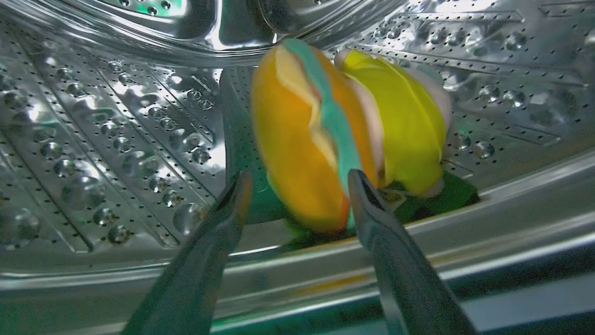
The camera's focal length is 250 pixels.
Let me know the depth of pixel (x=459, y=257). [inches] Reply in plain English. 3.3 inches, roughly.
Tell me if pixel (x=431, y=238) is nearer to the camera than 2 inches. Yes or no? no
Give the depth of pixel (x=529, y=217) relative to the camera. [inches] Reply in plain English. The depth is 3.4 inches.
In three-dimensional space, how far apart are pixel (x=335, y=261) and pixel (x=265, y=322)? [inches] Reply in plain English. Best guess: 1.3 inches.
